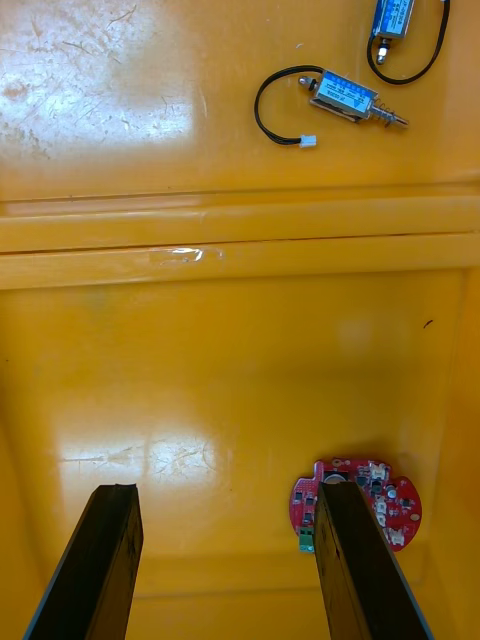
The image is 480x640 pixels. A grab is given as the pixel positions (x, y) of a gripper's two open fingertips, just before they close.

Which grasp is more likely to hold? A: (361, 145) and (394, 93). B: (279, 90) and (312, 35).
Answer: A

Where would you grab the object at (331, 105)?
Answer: [[338, 139], [367, 69]]

